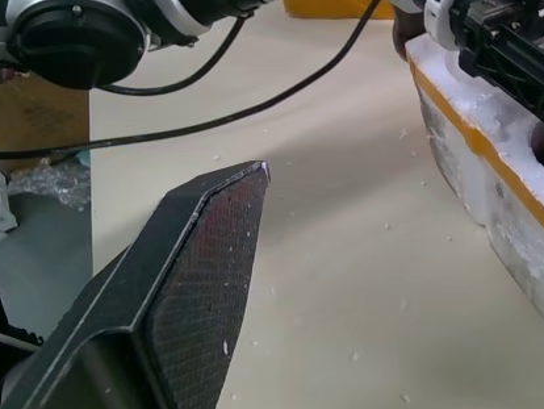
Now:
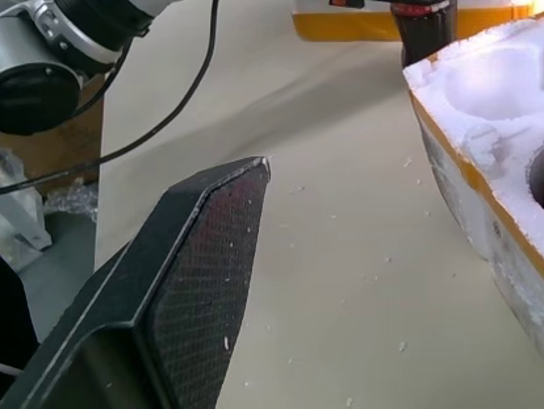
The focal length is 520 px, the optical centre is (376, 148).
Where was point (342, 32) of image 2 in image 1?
[332, 8]
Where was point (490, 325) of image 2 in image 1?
[488, 283]
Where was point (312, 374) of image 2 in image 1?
[319, 331]
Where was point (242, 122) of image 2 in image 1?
[234, 96]
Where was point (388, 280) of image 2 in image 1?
[389, 244]
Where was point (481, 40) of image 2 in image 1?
hidden
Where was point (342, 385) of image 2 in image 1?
[349, 341]
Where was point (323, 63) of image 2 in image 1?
[313, 39]
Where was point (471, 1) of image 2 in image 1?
out of view
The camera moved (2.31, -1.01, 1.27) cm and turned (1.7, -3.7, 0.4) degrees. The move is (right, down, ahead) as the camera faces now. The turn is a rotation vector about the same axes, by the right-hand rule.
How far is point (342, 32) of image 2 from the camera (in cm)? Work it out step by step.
Match in image 1: (332, 8)
Lens distortion: small
With the camera's turn undone = (332, 8) rotated by (-1.7, 3.7, -0.4) degrees = (365, 25)
Parallax in x = 365 − 342 = 23 px
Pixels from centre = 365 − 376 = -11 px
Depth = (focal length × move right − pixels from centre × move ahead) ÷ parallax = (520 × 2.31 − (-11) × 1.27) ÷ 23 = (1201.2 − (-13.97)) ÷ 23 = 1215.17 ÷ 23 = 52.8 cm
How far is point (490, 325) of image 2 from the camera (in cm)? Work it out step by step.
Match in image 1: (488, 283)
Lens distortion: small
With the camera's turn undone = (488, 283) rotated by (-1.7, 3.7, -0.4) degrees = (526, 301)
Parallax in x = 526 − 490 = 36 px
Pixels from centre = 526 − 376 = 150 px
Depth = (focal length × move right − pixels from centre × move ahead) ÷ parallax = (520 × 2.31 − 150 × 1.27) ÷ 36 = (1201.2 − 190.5) ÷ 36 = 1010.7 ÷ 36 = 28.1 cm
